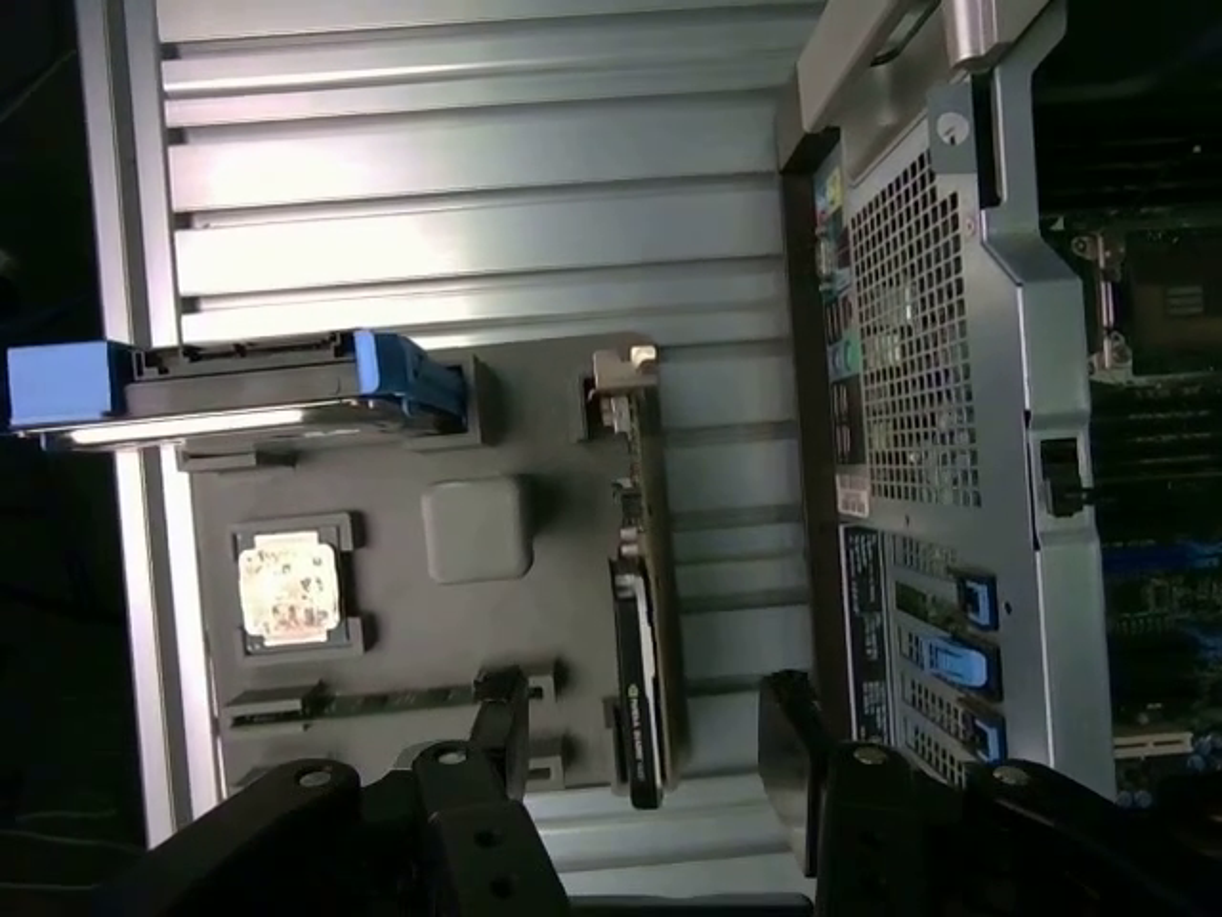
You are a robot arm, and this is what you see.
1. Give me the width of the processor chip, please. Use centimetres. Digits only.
4.4
